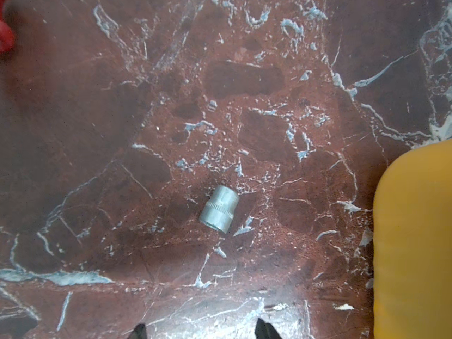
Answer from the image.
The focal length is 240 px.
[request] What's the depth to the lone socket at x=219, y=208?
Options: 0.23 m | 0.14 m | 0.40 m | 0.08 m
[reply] 0.14 m
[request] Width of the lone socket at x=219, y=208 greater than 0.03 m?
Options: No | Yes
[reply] No
